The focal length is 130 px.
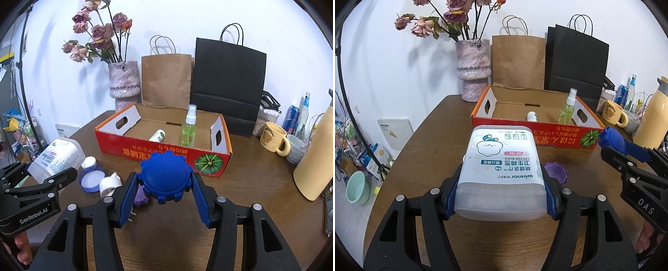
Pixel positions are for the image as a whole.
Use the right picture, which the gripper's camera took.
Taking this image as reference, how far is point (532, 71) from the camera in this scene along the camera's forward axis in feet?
1.407

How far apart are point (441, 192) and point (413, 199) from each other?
0.077 feet

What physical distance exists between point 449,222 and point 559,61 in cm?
52.5

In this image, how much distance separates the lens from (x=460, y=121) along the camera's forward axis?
14.61 inches

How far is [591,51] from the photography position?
31.5 cm

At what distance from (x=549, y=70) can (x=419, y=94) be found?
63.4 cm

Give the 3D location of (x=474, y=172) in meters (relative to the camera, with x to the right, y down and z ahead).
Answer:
(-0.018, 0.028, 0.084)

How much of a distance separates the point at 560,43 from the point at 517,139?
420 mm

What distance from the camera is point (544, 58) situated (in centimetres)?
40.5

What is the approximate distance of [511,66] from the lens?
432mm

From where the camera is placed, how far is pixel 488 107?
36.6 centimetres

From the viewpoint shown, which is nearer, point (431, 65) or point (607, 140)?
point (607, 140)

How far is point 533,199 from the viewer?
0.237 feet

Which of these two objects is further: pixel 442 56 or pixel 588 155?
pixel 442 56

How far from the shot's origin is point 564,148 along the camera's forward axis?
0.288m

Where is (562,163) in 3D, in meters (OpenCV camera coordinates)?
(0.135, 0.067, 0.251)

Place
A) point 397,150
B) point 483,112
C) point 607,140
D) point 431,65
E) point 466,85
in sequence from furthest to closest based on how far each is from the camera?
1. point 397,150
2. point 431,65
3. point 466,85
4. point 483,112
5. point 607,140
